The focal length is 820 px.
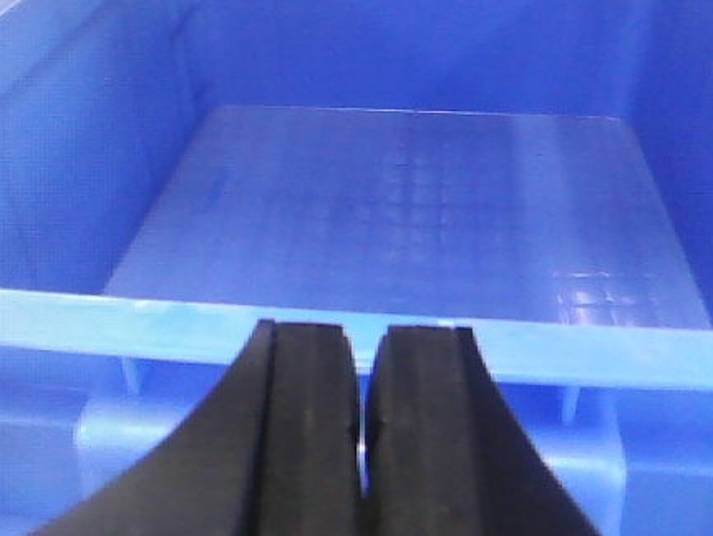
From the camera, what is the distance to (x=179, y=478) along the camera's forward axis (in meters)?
0.082

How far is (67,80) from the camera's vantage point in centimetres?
35.2

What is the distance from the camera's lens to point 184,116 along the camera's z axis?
51.7cm

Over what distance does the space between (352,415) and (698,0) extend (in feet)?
1.291

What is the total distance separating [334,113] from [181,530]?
1.703 feet

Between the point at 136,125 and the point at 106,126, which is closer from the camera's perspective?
the point at 106,126

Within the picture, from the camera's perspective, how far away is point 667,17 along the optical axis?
46.3cm

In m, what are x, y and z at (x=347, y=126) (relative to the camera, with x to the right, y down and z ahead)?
(-0.006, -0.097, 0.557)

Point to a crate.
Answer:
(324, 312)

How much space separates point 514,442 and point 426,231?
1.194 ft

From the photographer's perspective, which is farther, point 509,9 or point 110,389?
point 509,9

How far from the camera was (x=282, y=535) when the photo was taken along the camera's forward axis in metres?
0.080

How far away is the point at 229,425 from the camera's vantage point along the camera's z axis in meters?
0.092

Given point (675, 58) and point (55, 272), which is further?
point (675, 58)

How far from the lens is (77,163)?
0.369 m

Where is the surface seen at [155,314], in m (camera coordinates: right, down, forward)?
(-0.041, 0.009, 0.168)

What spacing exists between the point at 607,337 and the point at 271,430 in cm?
8.9

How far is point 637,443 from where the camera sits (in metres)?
0.171
